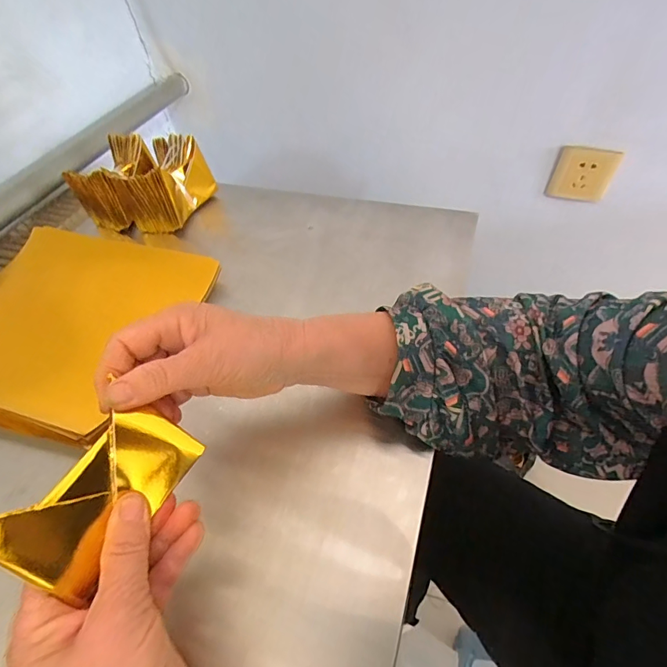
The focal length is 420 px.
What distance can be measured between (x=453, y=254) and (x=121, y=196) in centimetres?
38.8

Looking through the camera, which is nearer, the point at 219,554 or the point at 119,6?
the point at 219,554

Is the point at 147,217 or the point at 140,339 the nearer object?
the point at 140,339

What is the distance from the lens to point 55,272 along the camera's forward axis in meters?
0.45

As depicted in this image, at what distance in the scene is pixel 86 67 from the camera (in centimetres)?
65.5

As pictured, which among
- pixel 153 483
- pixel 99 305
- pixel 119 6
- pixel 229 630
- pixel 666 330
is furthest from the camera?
pixel 119 6

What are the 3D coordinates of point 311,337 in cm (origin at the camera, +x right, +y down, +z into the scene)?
(-1.5, 0.3, 28.5)

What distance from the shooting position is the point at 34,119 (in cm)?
59.7

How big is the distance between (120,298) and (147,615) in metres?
0.32

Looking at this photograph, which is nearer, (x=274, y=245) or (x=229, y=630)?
(x=229, y=630)

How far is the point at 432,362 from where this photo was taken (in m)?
0.30

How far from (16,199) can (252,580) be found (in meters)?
0.54

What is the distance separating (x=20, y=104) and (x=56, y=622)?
65.8cm

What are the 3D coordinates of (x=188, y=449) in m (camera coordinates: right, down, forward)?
(-0.091, 0.073, 0.264)

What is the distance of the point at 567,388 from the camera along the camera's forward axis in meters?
0.29

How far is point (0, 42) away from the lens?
54.3 cm

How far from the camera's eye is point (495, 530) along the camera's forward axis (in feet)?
1.51

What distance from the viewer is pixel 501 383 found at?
0.32 metres

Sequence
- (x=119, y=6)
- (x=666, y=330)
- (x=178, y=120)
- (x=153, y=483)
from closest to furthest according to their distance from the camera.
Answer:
(x=666, y=330)
(x=153, y=483)
(x=119, y=6)
(x=178, y=120)

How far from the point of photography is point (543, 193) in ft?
2.44

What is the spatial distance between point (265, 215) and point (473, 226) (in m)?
0.25

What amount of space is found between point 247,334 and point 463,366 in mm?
154

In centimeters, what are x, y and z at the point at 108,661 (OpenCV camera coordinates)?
(-9.5, 13.8, 17.8)
